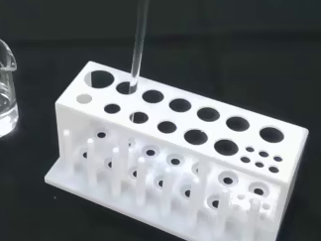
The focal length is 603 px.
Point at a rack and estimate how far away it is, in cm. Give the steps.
Pixel: (183, 166)
Endpoints: (57, 126), (288, 201)
Apparent span = √((288 - 57)² + (201 - 126)²) = 243 px
Actual span ≈ 23.0 cm
Depth = focal length × actual span / apparent span = 603 × 23.0 / 243 = 57.1 cm
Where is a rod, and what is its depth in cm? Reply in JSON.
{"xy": [141, 17], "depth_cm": 53.5}
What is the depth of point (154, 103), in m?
0.582
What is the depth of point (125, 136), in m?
0.570
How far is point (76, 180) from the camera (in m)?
0.617
